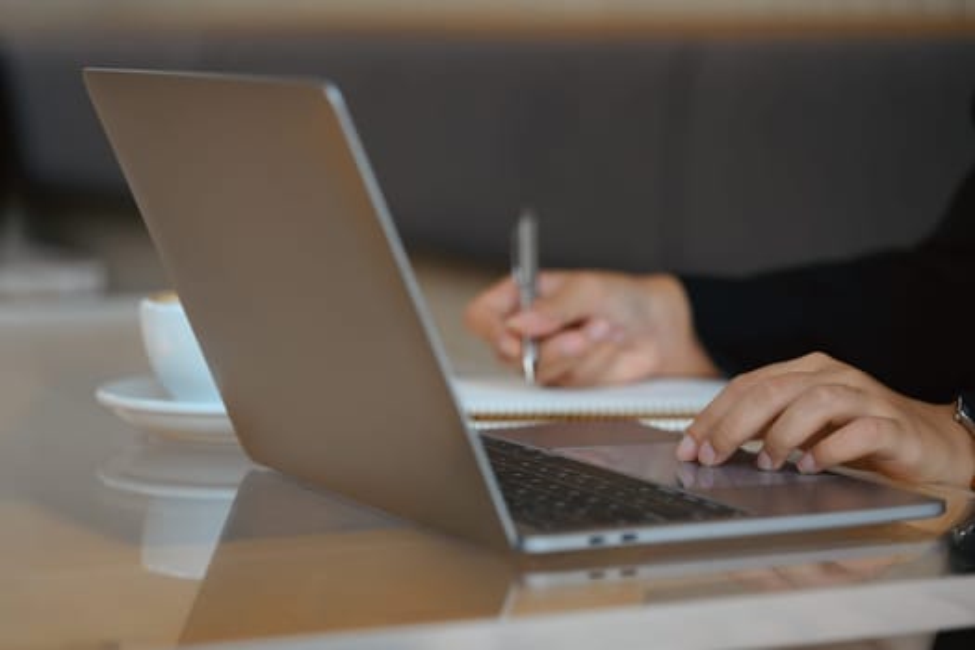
Checking: how far is the spot at column 246, row 541 from my camera right now? Use m.
1.20
How much depth separates the laptop seen at column 381, row 351 from the spiral notebook seen at column 584, row 400? Use m.
0.41
What's the difference between how far the white coffee cup seen at column 175, row 350 is and how far the laptop keyboard seen at column 587, row 493 is from the camera? Use m.
0.24
What's nearer the camera in this picture, the pen seen at column 526, row 279 or the spot at column 255, row 97?
spot at column 255, row 97
What's the distance to the spot at column 281, row 398 from the camera position? Use m.
1.25
Where along the depth axis is the spot at column 873, row 409, counting from the camera? Use m.
1.30
